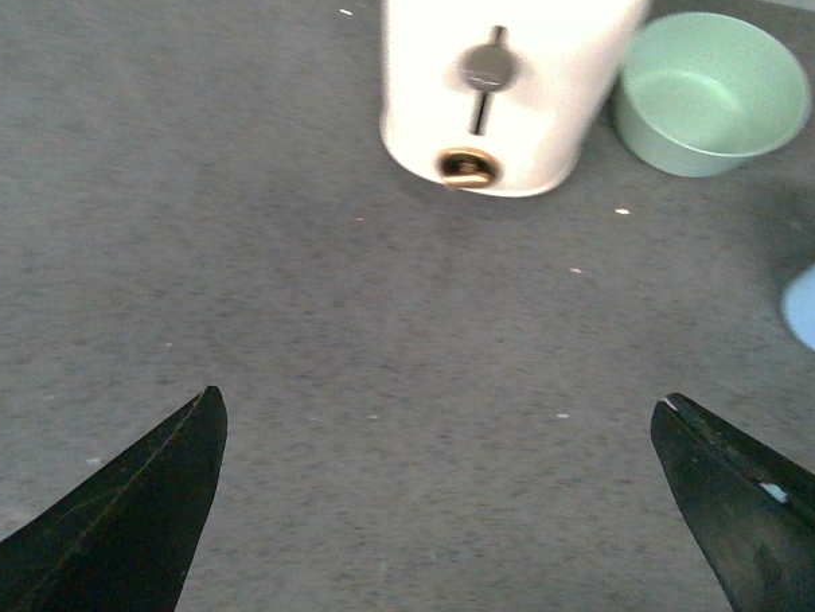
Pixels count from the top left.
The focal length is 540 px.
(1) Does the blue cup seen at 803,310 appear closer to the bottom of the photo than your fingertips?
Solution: no
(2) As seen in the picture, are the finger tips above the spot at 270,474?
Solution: yes
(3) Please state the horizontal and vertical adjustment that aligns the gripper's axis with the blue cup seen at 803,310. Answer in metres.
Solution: right by 0.244 metres, down by 0.098 metres
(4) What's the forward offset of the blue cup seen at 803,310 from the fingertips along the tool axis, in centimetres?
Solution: 19.7 centimetres
